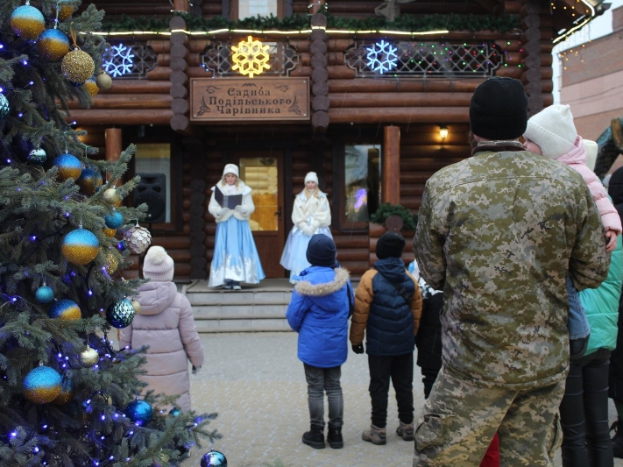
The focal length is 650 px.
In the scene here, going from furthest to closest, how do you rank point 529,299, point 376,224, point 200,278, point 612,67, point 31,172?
point 612,67 > point 200,278 > point 376,224 > point 31,172 > point 529,299

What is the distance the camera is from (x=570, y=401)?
328 centimetres

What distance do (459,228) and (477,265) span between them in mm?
159

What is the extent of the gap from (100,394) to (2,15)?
1.70 m

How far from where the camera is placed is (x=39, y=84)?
3011mm

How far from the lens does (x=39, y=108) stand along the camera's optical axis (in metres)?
3.07

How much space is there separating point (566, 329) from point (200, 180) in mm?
11024

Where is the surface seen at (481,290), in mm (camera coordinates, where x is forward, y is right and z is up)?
(2444, 643, -215)

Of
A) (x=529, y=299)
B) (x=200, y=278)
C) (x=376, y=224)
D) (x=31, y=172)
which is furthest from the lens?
(x=200, y=278)

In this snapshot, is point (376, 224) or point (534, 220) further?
point (376, 224)

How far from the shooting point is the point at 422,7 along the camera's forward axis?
13.1m

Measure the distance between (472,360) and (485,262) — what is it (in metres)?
0.38

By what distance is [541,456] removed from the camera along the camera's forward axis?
2.49 m

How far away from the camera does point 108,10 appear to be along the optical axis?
1324 cm

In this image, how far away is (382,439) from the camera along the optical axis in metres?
4.96

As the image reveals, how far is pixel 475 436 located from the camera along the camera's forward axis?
97.0 inches

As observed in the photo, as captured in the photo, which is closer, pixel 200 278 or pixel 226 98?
pixel 226 98

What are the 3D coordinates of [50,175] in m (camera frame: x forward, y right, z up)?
(2.76, -1.10, 0.24)

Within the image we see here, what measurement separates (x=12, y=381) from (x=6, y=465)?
1.06ft

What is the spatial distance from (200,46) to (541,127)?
8.91m

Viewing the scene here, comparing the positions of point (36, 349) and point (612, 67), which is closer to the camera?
point (36, 349)

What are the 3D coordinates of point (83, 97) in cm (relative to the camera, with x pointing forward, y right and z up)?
(326, -113, 68)

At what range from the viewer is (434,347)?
16.4 ft
